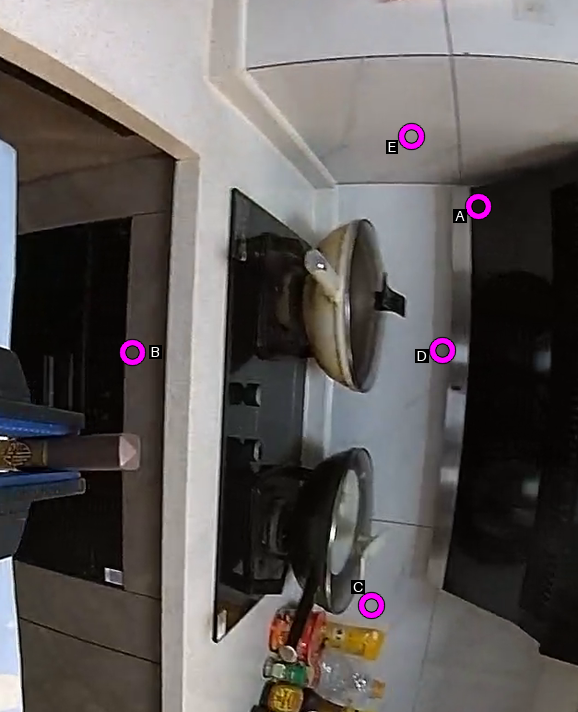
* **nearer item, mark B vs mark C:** Mark B
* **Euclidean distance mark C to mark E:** 105.0 cm
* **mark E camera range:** 100.3 cm
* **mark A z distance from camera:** 116.2 cm
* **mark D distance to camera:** 125.0 cm
